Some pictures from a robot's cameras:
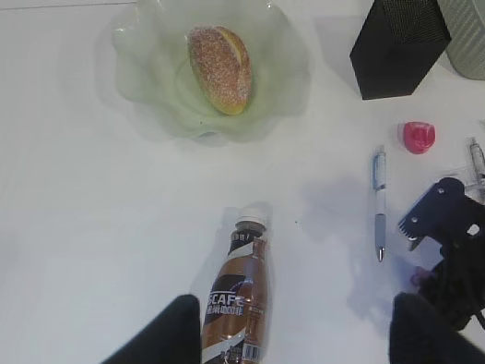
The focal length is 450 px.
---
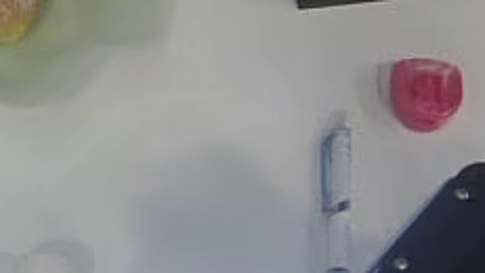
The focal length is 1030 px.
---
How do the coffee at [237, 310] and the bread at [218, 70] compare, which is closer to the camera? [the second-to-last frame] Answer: The coffee
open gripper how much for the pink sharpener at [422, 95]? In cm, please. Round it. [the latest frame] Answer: 4cm
